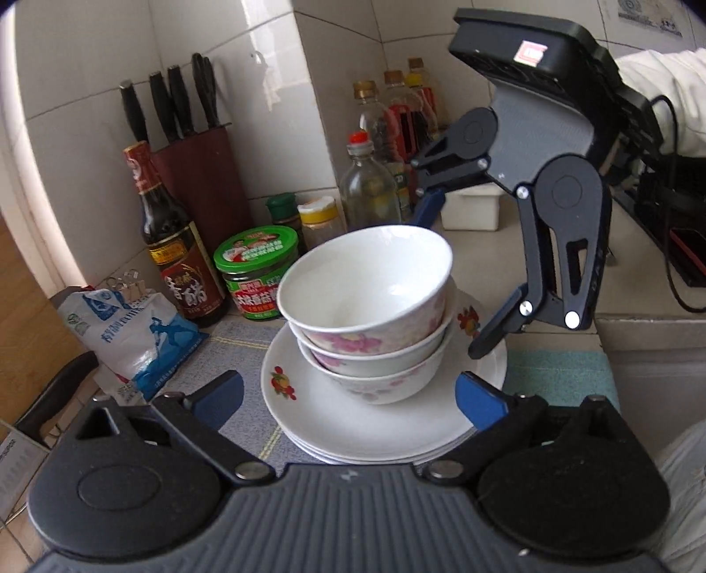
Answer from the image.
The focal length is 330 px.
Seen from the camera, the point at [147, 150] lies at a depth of 29.7 centimetres.
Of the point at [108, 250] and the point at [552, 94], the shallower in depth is the point at [552, 94].
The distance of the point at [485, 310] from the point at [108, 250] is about 45.0 centimetres.
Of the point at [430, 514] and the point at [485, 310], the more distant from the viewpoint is the point at [485, 310].
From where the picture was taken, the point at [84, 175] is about 30.2 centimetres away.
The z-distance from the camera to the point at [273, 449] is 23.1 centimetres.
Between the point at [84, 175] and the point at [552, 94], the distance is 48.3 centimetres.
